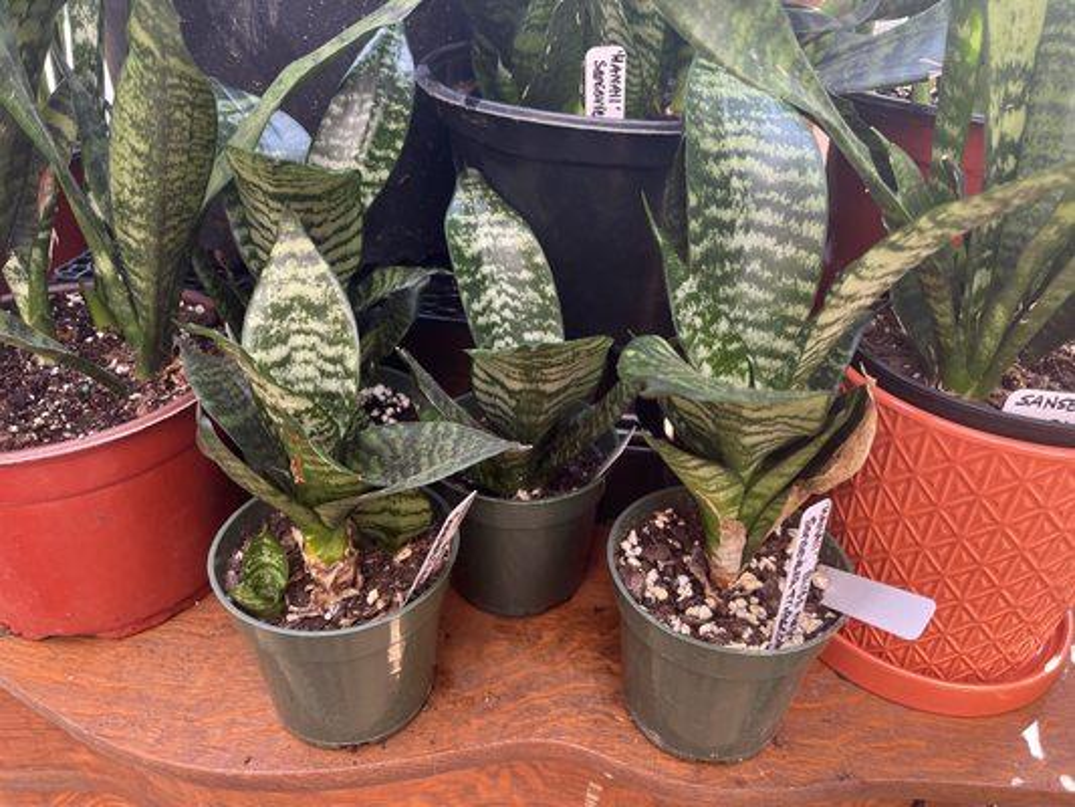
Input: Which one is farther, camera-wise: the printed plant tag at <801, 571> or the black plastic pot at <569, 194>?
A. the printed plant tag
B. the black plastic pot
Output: B.
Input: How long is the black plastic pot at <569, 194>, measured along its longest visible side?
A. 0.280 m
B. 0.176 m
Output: B.
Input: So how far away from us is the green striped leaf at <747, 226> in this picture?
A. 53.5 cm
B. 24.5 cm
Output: A.
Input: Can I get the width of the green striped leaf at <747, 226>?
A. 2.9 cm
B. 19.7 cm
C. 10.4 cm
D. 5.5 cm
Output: D.
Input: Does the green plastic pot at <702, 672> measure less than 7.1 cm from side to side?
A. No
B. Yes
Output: A.
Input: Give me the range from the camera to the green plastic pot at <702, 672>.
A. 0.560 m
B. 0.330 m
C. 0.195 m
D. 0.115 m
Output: A.
